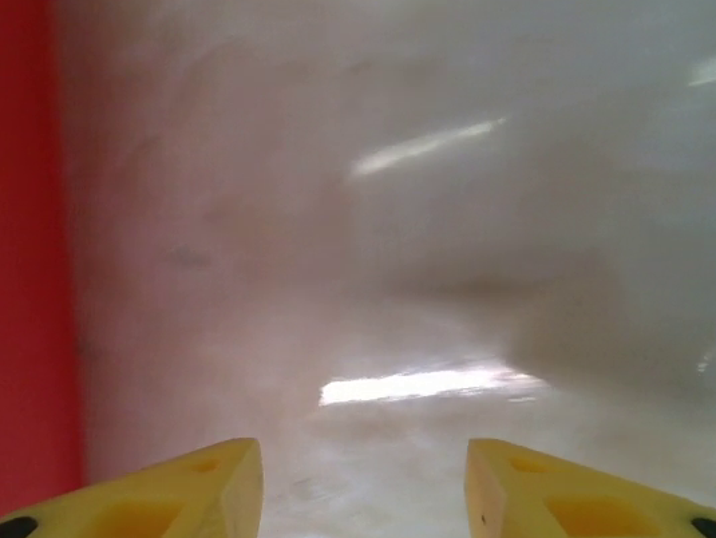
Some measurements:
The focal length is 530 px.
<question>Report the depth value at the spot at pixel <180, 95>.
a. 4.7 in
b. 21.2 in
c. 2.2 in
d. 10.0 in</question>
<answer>a. 4.7 in</answer>
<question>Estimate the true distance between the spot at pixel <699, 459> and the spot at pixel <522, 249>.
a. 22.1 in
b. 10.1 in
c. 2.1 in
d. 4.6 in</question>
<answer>c. 2.1 in</answer>
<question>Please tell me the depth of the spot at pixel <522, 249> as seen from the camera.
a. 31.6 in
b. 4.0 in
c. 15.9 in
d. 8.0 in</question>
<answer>b. 4.0 in</answer>
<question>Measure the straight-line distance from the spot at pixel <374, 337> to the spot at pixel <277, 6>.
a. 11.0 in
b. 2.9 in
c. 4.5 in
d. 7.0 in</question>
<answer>b. 2.9 in</answer>
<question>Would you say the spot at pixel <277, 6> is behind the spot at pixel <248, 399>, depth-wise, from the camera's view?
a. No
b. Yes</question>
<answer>a. No</answer>
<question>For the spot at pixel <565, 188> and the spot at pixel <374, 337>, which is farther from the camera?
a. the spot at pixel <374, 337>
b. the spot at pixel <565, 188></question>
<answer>a. the spot at pixel <374, 337></answer>
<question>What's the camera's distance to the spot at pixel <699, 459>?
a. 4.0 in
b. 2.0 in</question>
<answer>a. 4.0 in</answer>
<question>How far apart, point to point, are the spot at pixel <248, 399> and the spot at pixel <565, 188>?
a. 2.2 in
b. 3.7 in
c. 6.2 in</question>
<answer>b. 3.7 in</answer>
